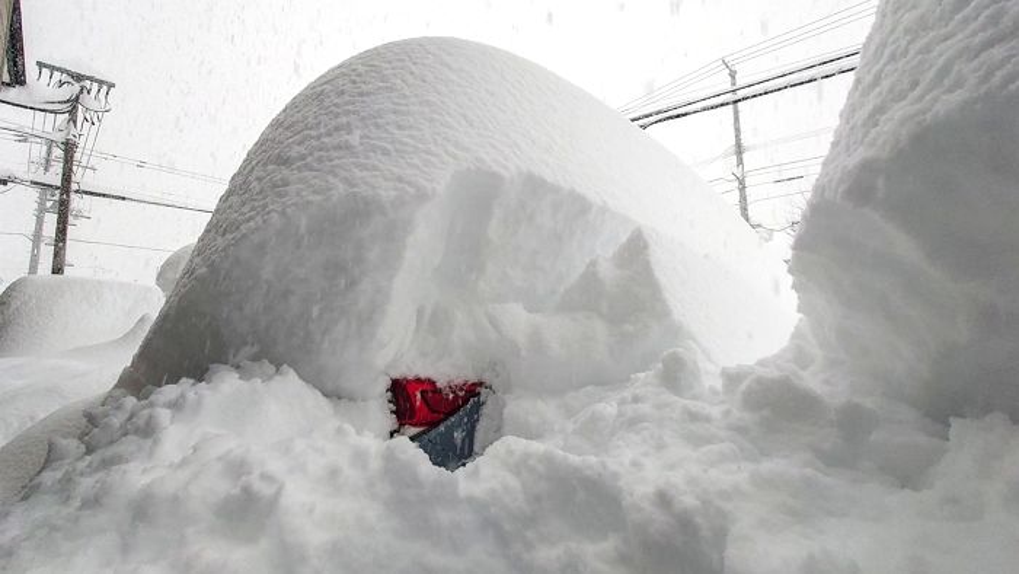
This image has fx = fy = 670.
[request] camera to the red car part distance pls
(Unit: m)
[reply] 2.0 meters
